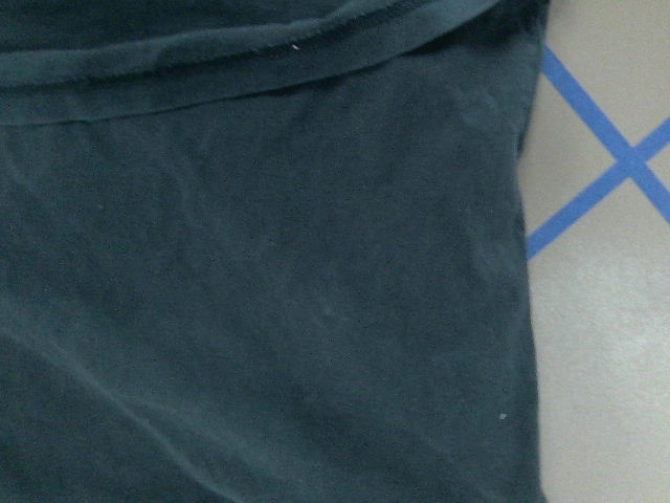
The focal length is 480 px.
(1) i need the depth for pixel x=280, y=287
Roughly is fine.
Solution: Approx. 9in.
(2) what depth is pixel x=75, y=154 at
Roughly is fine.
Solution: Approx. 9in.
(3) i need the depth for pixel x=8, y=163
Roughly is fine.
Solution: Approx. 10in.
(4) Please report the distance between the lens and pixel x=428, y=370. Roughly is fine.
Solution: Approx. 9in.
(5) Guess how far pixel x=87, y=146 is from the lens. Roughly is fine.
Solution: Approx. 9in.
